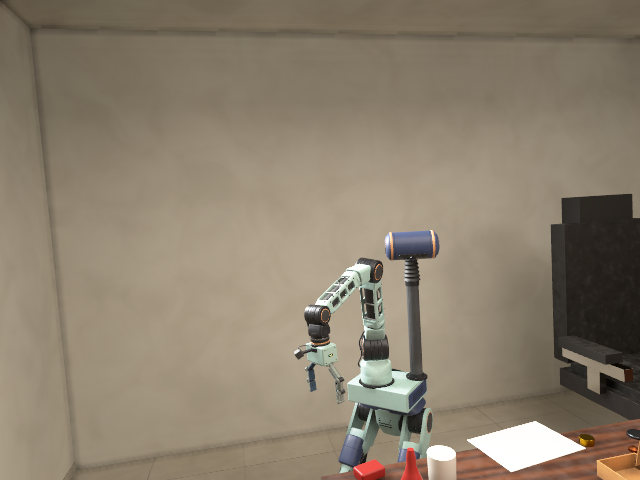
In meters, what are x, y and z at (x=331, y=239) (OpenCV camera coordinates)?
(0.083, -0.004, 3.225)

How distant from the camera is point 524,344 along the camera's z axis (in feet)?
11.779

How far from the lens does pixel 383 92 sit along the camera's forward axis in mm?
3243

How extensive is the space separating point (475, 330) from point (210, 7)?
292.2 centimetres

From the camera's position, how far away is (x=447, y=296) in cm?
343.2

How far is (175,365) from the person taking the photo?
10.020 ft

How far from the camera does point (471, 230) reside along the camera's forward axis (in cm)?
344.3

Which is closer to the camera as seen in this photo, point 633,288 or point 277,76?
point 633,288

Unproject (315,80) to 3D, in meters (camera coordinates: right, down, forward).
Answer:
(-0.032, -1.120, 3.140)

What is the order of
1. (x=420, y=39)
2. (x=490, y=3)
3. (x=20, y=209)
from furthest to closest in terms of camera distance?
1. (x=420, y=39)
2. (x=490, y=3)
3. (x=20, y=209)

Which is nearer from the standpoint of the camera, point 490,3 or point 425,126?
point 490,3

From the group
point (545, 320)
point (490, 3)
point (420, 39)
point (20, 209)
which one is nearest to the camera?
point (20, 209)

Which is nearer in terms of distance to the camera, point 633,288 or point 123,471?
point 633,288

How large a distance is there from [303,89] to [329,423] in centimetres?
242.0

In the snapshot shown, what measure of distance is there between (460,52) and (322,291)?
6.751 ft

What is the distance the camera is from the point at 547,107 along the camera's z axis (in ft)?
11.536

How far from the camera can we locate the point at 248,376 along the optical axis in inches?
124.35

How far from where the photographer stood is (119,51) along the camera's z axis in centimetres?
287.8

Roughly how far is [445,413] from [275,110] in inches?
101.97

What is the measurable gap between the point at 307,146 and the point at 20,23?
1864 mm

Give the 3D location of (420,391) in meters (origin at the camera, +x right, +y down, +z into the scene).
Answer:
(0.417, 0.628, 1.854)

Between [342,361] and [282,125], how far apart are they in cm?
175.4

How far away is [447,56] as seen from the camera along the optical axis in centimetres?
332.7
